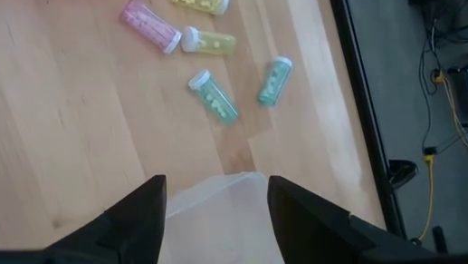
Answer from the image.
Q1. Camera frame question: should the TCP go up or down to point at the yellow vial at (207, 0)?
A1. Up, in its own frame.

Q2. The bottle at (211, 94): still ahead of the fingertips after they advance 10 cm in the direction they face? Reply YES or NO.
A2. YES

Q3. What's the image-vertical offset of the pink vial at (137, 14) from the gripper's line in the wrist camera?
A3. Go 6.8 cm up.

Q4. Is the pink vial at (137, 14) leftward or rightward of the gripper?
A4. Left, I think.

